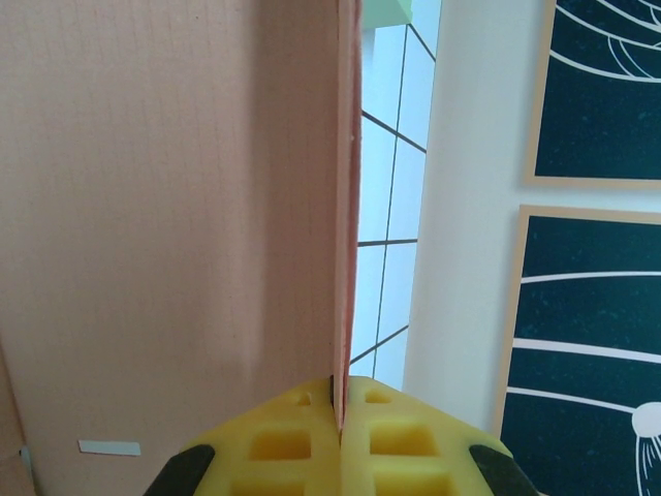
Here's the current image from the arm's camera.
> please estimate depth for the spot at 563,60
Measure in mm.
About 425 millimetres.
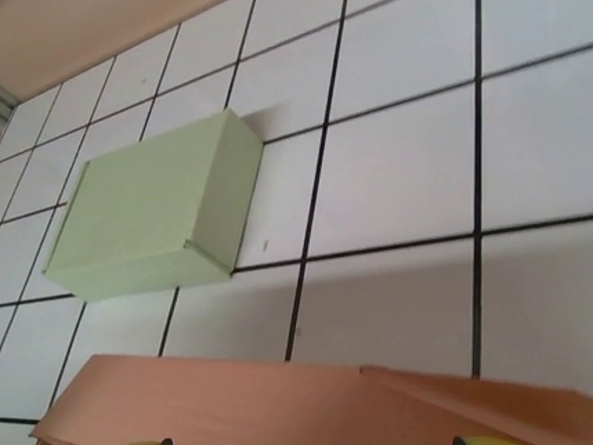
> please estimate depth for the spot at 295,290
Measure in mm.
About 307 millimetres.
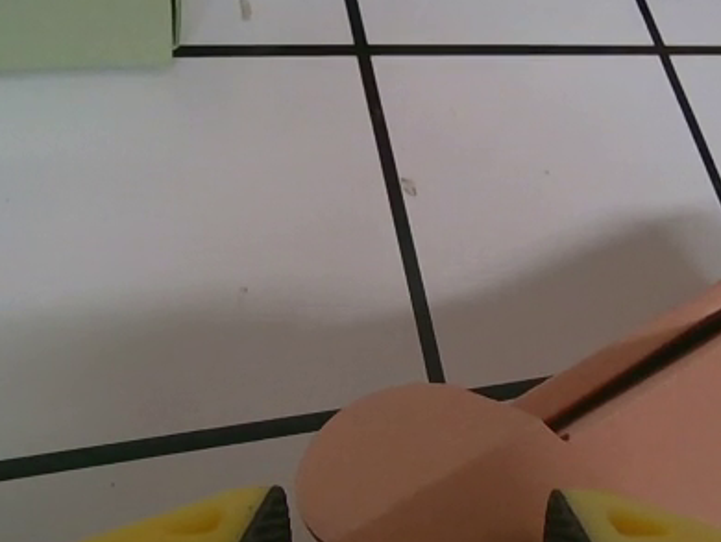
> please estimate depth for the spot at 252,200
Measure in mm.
About 178 millimetres.
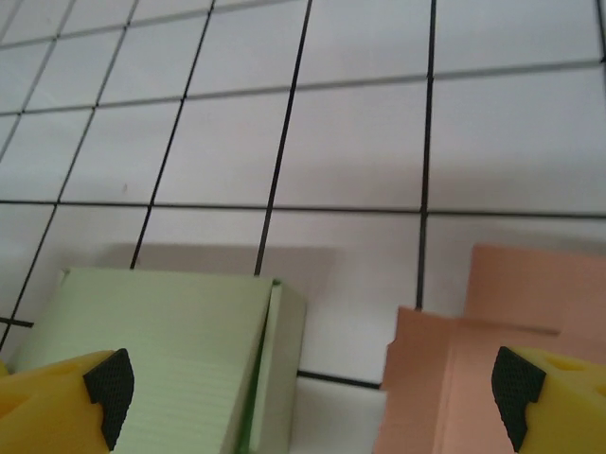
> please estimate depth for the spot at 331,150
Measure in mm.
About 256 millimetres.
